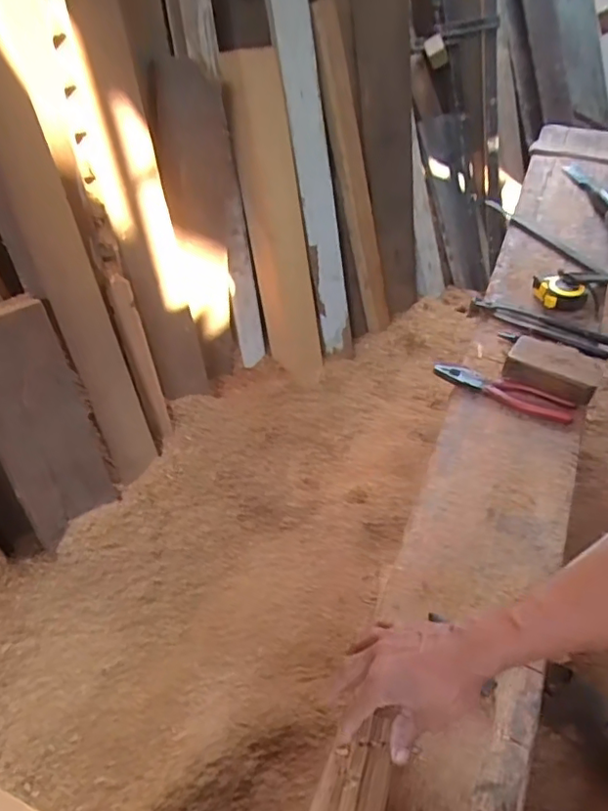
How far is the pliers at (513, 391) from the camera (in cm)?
87.2
